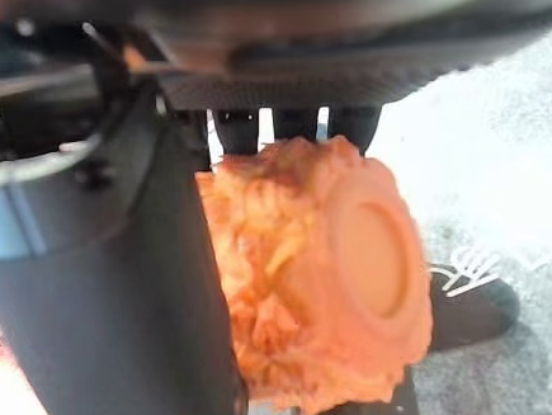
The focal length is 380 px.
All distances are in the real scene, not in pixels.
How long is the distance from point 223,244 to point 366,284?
0.122ft

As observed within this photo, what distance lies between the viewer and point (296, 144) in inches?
3.97

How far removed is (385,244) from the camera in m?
0.105

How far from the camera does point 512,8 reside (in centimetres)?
5.1

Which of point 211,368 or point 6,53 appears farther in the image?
point 211,368

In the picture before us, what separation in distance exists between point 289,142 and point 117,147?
65mm

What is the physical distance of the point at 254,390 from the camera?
8.8 cm

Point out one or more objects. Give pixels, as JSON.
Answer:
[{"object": "pineapple", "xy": [314, 268]}]

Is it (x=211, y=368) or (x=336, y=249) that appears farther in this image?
(x=336, y=249)

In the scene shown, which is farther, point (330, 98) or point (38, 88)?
point (330, 98)

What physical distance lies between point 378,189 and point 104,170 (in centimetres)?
8.1

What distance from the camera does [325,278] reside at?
0.296ft

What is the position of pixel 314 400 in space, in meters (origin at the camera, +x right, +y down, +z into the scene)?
(0.009, 0.047, 0.093)

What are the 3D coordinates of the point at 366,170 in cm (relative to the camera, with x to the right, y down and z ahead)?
(2.4, -1.0, 10.5)

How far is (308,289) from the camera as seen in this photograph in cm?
9.0

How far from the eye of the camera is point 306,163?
9.8 cm

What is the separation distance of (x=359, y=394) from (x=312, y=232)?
0.043 meters

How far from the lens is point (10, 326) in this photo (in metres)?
0.042
